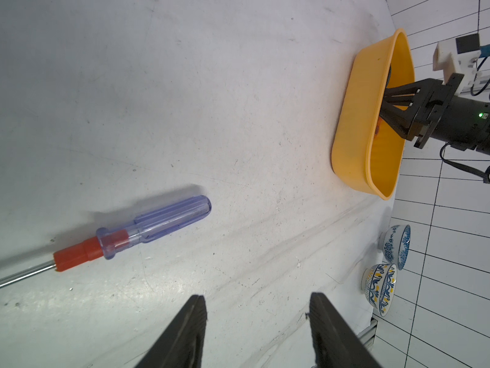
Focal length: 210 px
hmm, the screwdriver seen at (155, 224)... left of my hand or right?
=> Left.
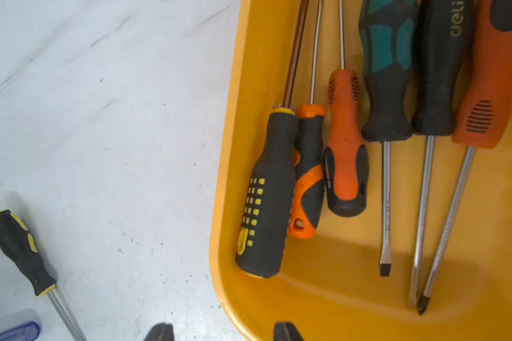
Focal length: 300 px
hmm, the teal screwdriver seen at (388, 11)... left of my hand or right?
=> Right.
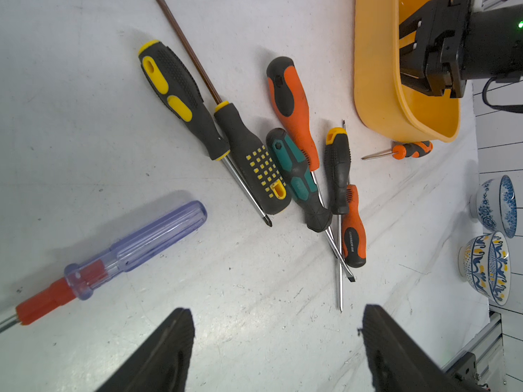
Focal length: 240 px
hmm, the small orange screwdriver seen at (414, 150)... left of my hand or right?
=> Right.
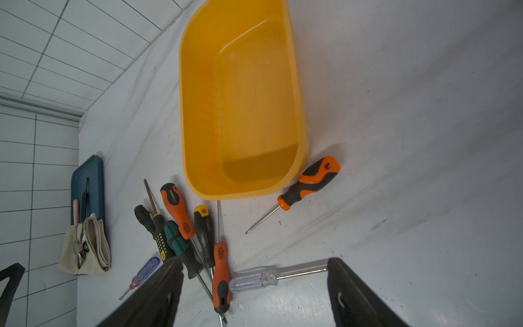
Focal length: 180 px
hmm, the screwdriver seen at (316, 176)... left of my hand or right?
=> Right.
